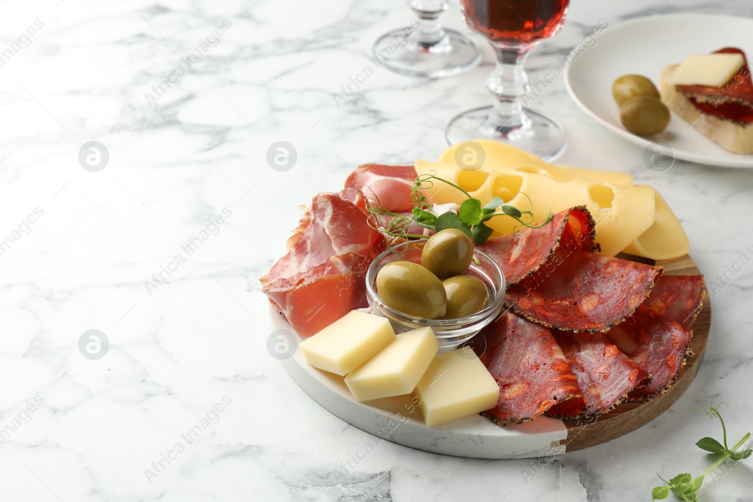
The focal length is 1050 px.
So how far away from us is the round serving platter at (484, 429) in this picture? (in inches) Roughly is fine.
24 inches
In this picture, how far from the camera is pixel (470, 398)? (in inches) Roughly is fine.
24 inches
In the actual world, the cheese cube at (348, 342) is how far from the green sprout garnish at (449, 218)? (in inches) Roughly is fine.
5 inches
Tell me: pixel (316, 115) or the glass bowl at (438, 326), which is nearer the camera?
the glass bowl at (438, 326)
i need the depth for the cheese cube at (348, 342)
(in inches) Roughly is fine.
24 inches
